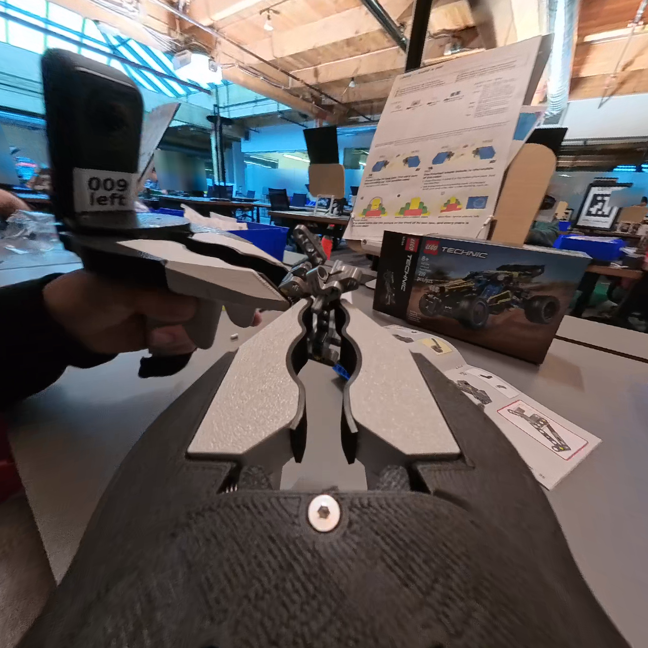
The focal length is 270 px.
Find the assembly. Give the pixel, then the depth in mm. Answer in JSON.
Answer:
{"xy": [324, 280], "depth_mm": 129}

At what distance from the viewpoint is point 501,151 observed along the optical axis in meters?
0.476

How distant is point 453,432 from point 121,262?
0.162 m

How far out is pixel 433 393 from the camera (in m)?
0.079

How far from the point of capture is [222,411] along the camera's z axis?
0.240 feet

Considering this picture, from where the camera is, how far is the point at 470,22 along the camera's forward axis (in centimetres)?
392.9

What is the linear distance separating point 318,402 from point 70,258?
0.778 metres

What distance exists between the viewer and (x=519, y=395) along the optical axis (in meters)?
0.292

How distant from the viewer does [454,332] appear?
414mm

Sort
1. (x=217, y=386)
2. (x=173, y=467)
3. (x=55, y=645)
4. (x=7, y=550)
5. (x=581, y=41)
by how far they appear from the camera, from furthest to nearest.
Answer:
(x=581, y=41) > (x=7, y=550) > (x=217, y=386) > (x=173, y=467) > (x=55, y=645)

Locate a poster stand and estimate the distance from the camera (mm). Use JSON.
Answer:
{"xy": [438, 140], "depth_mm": 545}

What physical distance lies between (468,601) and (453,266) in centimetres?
40.5

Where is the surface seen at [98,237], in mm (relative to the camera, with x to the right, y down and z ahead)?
(-127, -49, 153)

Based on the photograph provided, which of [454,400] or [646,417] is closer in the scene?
[454,400]

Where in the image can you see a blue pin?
[340, 370]

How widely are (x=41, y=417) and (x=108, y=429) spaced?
0.195 ft

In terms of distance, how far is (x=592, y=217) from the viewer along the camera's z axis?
2012 millimetres

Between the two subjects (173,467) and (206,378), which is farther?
(206,378)

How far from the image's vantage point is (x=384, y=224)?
56.8cm

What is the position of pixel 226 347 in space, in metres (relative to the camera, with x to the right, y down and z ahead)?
(-0.124, 0.029, 0.344)
